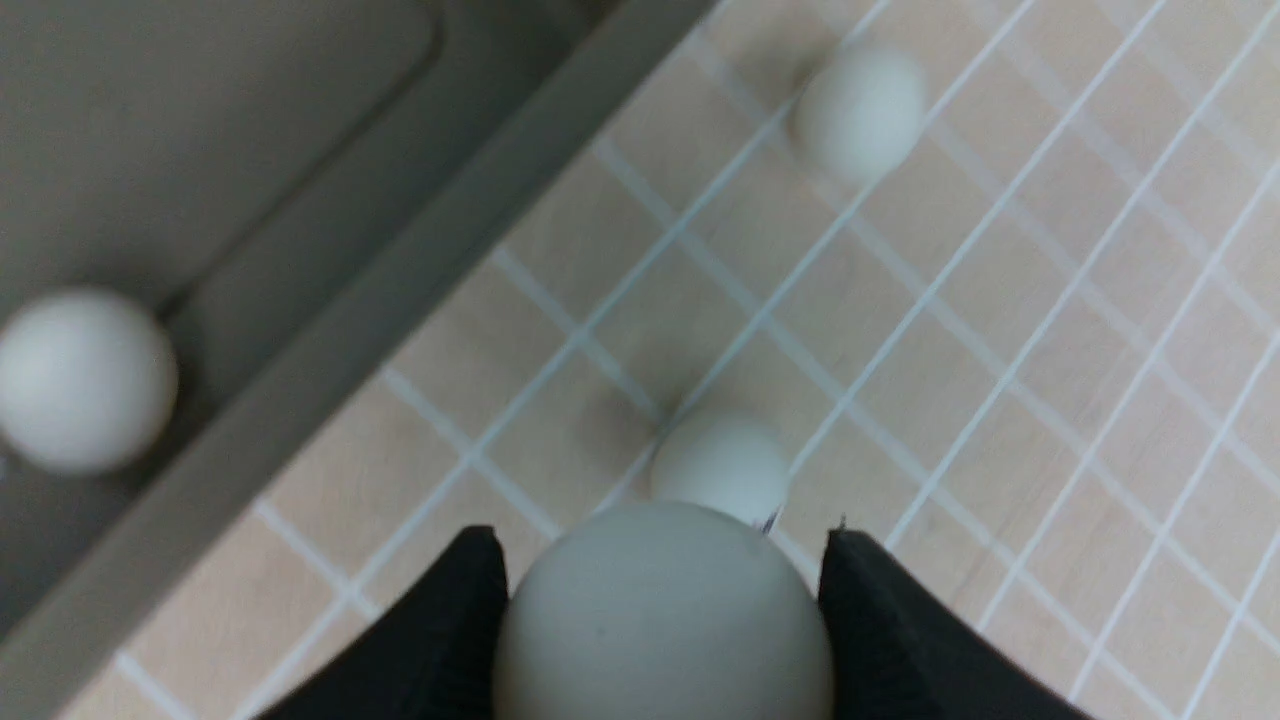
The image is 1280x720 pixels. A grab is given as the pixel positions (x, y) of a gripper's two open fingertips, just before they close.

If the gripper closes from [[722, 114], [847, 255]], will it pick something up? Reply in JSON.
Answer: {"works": false, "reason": "slips"}

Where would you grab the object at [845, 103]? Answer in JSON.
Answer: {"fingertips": [[780, 65], [901, 202]]}

